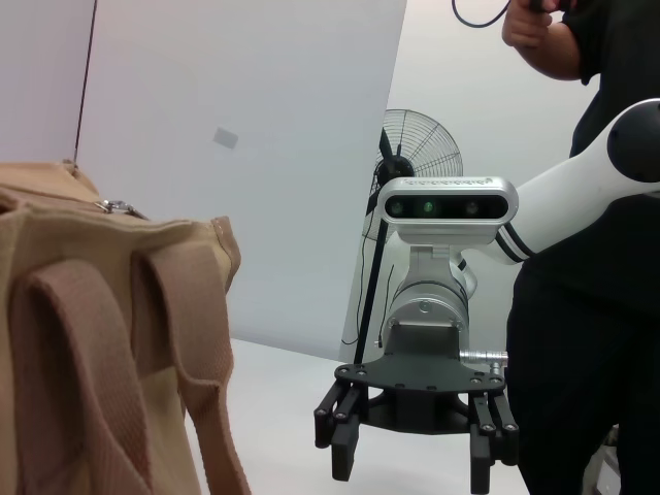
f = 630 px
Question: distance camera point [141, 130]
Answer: 847 millimeters

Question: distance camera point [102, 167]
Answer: 861 millimeters

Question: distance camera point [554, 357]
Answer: 923 millimeters

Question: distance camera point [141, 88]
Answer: 837 millimeters

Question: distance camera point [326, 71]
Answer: 809 millimeters

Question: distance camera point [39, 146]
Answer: 783 millimeters

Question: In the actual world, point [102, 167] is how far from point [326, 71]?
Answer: 330 millimeters

